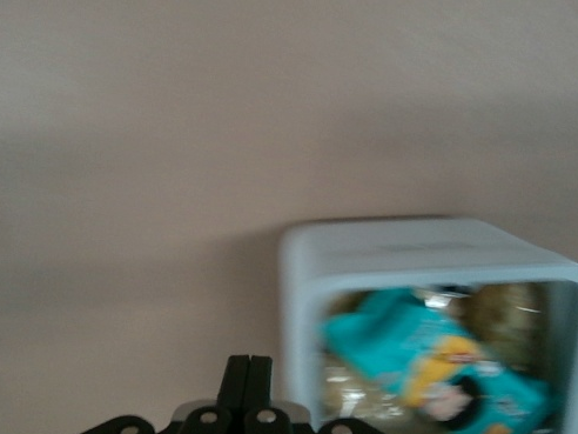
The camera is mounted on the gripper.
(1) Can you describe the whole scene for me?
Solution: A pale bluish-grey container sits at the lower right against a plain beige surface, holding a bright teal packet and some clear, shiny packages. Part of a black gripper shows at the bottom edge. The picture is rather blurry.
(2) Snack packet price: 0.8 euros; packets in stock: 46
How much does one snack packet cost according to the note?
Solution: One snack packet costs 0.8 euros.
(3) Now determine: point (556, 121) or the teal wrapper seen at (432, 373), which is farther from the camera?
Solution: Point (556, 121).
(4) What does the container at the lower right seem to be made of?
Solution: It seems to be made of smooth, hard plastic.
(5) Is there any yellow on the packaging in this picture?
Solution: Yes, there is a yellow patch on the packet.
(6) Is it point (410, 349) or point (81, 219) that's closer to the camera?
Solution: Point (410, 349).
